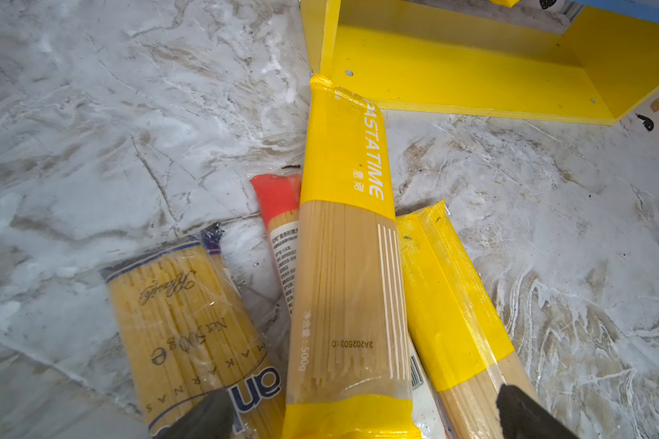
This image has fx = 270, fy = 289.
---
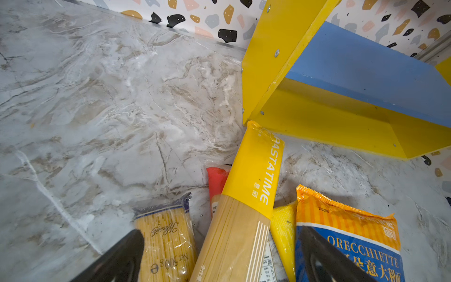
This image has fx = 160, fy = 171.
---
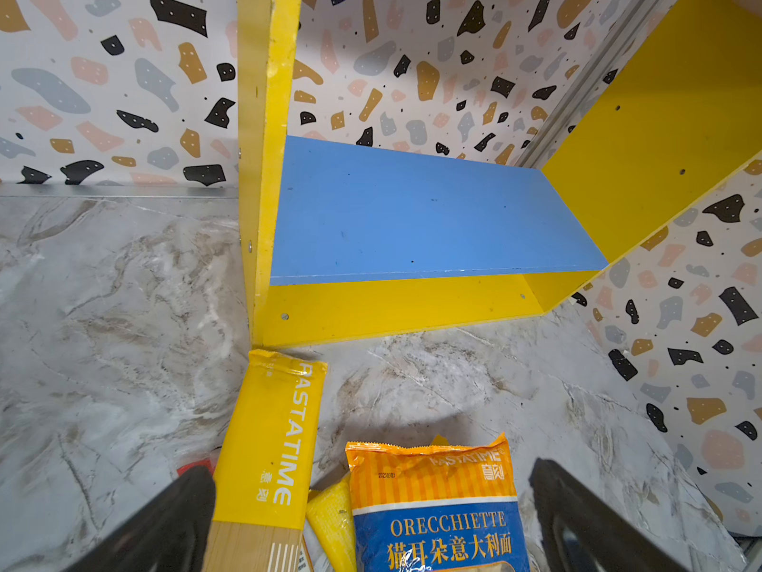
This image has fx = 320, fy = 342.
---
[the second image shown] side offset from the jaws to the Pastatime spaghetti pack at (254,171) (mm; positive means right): 54
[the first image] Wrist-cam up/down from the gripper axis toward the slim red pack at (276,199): up
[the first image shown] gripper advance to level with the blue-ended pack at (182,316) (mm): 77
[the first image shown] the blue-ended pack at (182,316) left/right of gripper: left
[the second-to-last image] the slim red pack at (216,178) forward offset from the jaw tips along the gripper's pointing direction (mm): 152
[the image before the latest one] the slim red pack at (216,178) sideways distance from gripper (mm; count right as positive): -8
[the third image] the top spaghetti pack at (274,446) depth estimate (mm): 305
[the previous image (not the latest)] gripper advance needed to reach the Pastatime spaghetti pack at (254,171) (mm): 155
